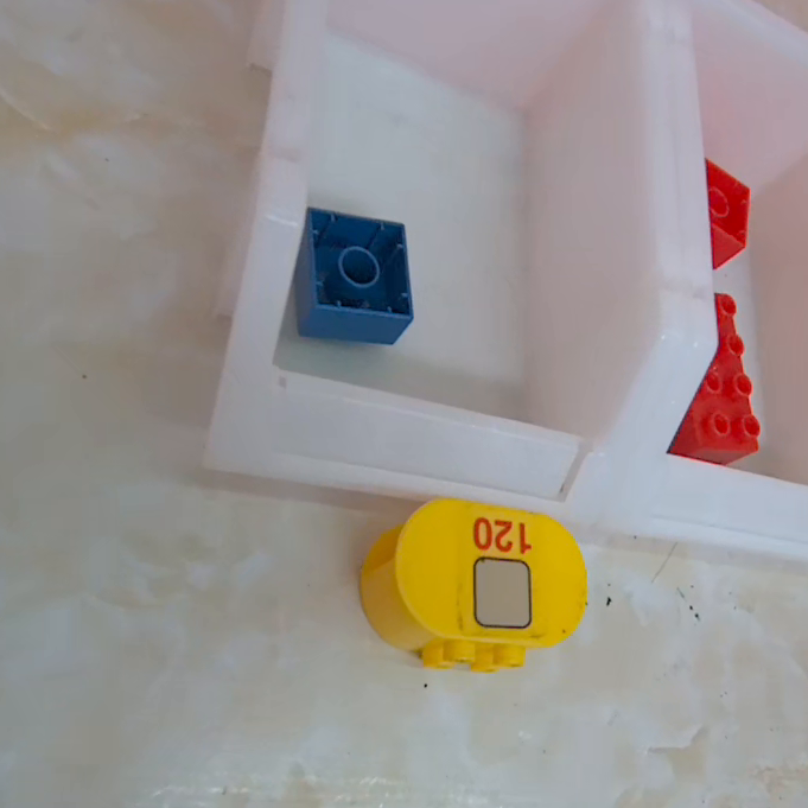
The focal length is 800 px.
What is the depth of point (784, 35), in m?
0.300
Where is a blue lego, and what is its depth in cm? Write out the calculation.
Pixel: (351, 278)
Edge pixels: (349, 340), (362, 217)
Span in pixels = sqrt((362 - 349)^2 + (340 - 217)^2) = 124 px
Actual span: about 3.7 cm
Distance from the camera = focal length * actual span / span in pixels = 800 * 3.7 / 124 = 23.9 cm
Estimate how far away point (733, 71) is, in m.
0.311
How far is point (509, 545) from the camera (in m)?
0.239
